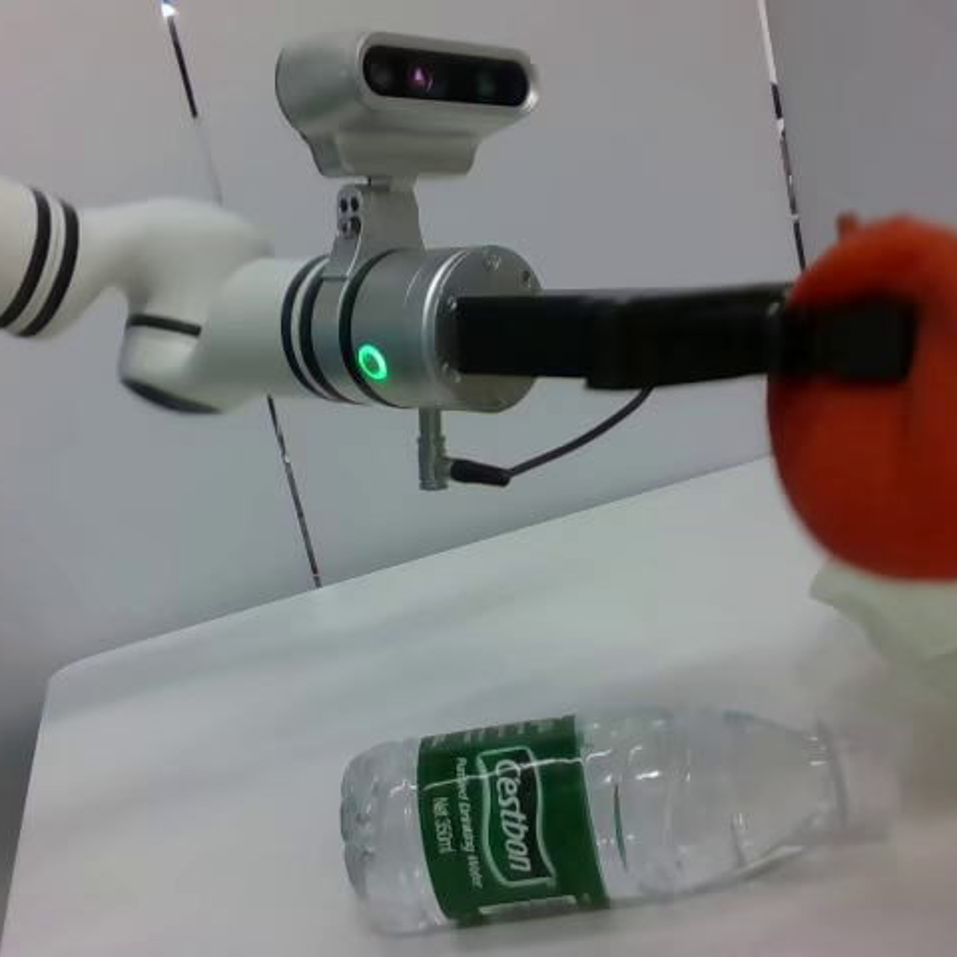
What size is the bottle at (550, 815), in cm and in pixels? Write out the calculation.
Actual size ~ 17.5 cm
Edges: (345, 843), (876, 773)
Size in pixels = sqrt((876 - 345)**2 + (843 - 773)**2) = 536 px
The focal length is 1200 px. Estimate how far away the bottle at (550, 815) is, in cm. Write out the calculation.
Depth = focal length * actual size / size in pixels = 1200 * 17.5 / 536 = 39.2 cm
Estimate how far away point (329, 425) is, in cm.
86.2
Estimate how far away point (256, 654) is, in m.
0.748
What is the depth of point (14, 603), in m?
0.830
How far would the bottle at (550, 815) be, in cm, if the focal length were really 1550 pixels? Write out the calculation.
Depth = focal length * actual size / size in pixels = 1550 * 17.5 / 536 = 50.6 cm
